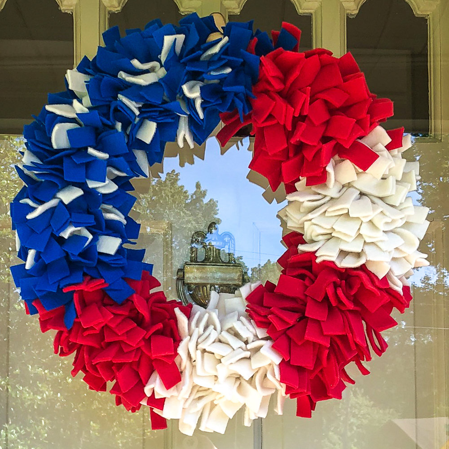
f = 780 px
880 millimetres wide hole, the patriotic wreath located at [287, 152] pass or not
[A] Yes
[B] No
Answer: [A]
